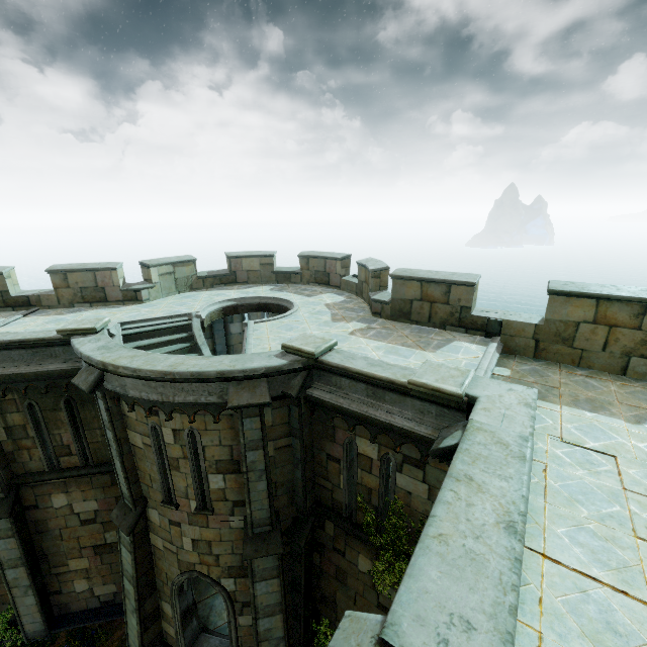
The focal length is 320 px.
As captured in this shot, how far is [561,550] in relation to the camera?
353cm

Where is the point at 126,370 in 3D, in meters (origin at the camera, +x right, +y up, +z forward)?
(-4.24, -1.01, 6.98)

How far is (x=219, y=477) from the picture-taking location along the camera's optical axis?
8117 mm

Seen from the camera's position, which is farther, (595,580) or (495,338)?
(495,338)

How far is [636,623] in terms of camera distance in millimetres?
2922

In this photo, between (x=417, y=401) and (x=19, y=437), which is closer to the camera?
(x=417, y=401)

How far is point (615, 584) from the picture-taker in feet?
10.5

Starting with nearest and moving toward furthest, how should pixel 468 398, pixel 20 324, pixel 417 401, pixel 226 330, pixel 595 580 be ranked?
pixel 595 580
pixel 468 398
pixel 417 401
pixel 20 324
pixel 226 330

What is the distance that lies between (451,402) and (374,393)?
1601mm

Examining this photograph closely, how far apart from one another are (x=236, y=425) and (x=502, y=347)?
7.07 m

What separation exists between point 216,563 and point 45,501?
6.20 metres

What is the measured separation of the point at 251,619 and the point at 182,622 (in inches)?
90.1

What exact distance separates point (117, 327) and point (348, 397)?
760 cm

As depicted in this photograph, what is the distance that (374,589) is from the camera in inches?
329

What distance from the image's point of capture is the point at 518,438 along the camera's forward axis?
445 cm

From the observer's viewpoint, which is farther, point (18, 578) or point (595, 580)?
point (18, 578)

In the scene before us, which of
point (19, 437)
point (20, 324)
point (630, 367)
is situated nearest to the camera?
point (630, 367)

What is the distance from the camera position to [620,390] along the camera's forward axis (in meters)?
6.67

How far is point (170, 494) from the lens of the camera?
8.70 metres

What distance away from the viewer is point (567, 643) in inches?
110

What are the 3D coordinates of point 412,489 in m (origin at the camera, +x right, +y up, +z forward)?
(1.94, -3.61, 7.02)

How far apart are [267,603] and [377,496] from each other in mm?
4460

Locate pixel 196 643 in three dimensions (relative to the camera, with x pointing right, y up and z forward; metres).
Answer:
(-4.15, -10.46, 10.58)
